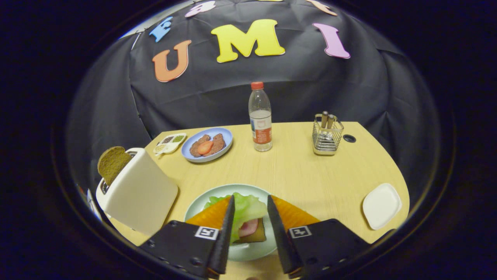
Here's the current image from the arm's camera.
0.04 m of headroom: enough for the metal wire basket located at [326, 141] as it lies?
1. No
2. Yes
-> 1
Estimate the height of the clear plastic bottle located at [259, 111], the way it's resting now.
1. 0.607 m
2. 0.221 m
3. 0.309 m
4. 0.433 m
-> 2
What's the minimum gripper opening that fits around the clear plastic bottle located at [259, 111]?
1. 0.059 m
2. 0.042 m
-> 1
